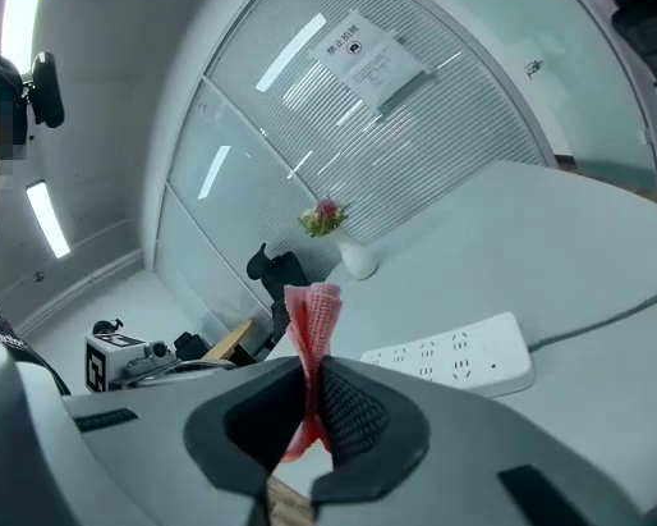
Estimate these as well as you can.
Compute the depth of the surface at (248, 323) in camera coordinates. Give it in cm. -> It's about 203 centimeters away.
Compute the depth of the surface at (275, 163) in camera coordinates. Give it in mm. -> About 1164 millimeters from the camera.
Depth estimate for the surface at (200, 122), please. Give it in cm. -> About 120 centimeters.
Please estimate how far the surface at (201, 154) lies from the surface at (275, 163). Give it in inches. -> About 33 inches.
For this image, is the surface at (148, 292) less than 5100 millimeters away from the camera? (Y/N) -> Y.
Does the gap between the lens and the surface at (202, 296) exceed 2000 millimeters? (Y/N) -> Y.
